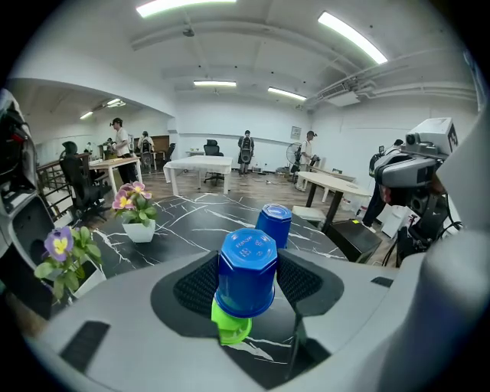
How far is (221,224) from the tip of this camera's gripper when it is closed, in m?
0.276

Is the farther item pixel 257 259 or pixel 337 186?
pixel 337 186

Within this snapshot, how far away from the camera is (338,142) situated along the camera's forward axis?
2.991 m

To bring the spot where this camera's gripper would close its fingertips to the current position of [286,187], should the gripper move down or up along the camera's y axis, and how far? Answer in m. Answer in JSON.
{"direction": "up", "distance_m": 0.302}

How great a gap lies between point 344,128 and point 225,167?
3966mm

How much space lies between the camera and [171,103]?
301.3cm

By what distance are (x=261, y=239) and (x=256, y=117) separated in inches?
192.70

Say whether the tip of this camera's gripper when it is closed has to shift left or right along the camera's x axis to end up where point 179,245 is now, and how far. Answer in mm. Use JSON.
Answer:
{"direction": "left", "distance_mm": 179}

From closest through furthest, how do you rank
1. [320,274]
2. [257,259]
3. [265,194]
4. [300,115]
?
[320,274] < [257,259] < [265,194] < [300,115]

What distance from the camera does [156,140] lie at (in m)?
3.605

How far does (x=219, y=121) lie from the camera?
12.624ft

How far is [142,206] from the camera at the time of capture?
209 millimetres

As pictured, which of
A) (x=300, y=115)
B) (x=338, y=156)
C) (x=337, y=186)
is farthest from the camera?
(x=300, y=115)

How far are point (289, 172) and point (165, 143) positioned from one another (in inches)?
204.48

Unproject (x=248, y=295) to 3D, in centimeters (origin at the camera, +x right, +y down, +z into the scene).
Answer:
(0.2, 8.2, 7.8)

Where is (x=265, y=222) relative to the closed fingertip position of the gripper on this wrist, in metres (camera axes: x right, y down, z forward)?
(0.020, -0.015, 0.050)

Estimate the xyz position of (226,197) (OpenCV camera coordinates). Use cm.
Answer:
(-9.9, 1.3, 56.4)

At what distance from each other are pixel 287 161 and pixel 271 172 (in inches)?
33.16

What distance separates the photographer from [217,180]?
3316mm

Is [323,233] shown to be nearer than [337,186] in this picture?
Yes

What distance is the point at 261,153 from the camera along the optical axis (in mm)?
4612

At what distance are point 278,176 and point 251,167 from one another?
1.176m

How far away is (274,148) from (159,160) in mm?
4622

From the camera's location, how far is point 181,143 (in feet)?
13.066

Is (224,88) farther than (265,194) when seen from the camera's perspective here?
Yes

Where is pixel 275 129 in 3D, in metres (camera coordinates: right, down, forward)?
(1.142, -2.600, 4.181)

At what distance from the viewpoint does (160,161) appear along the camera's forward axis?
381.4 centimetres
